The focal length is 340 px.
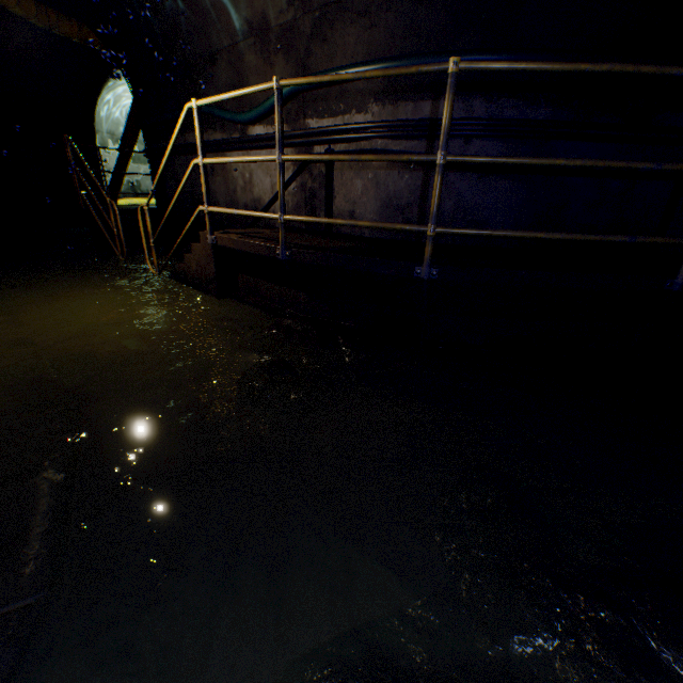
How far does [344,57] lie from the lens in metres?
3.62

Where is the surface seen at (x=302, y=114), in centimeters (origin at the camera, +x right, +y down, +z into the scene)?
(-48, -282, 425)

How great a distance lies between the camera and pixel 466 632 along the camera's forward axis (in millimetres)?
1218

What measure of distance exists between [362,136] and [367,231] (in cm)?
99

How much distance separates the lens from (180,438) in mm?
2168

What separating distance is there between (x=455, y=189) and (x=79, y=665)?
4143mm

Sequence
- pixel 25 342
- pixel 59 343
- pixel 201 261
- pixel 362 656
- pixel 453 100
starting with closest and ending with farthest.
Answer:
pixel 362 656, pixel 453 100, pixel 25 342, pixel 59 343, pixel 201 261

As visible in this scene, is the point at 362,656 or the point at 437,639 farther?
the point at 437,639

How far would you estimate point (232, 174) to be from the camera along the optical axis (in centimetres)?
558

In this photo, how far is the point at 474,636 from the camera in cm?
120

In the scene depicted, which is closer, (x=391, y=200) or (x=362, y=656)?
(x=362, y=656)

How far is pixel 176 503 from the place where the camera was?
1.72m

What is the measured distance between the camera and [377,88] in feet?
11.5

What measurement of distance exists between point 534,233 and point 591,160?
52 centimetres

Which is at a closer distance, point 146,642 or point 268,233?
point 146,642

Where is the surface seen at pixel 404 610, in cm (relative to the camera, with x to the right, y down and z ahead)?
(24, 102, 129)

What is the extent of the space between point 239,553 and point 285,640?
40 cm

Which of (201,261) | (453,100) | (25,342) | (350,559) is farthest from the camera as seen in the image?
(201,261)

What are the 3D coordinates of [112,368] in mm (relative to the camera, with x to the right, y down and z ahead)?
(-1976, 235, 2947)

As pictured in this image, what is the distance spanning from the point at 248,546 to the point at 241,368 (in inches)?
67.7

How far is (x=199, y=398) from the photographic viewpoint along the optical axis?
102 inches

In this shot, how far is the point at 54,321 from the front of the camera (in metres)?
3.88

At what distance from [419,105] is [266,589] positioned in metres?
4.07
